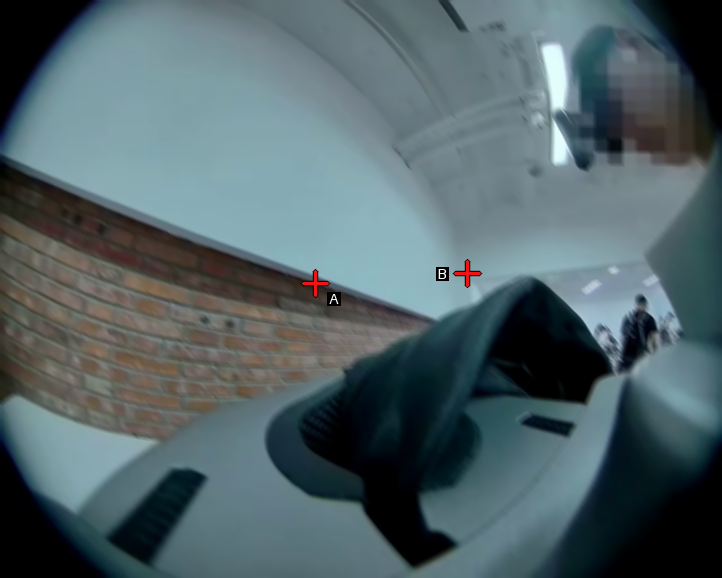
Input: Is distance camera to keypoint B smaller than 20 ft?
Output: Yes.
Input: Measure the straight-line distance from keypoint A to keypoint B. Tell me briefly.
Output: They're about 8.0 ft apart.
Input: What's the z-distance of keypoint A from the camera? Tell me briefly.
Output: 2.5 ft or so.
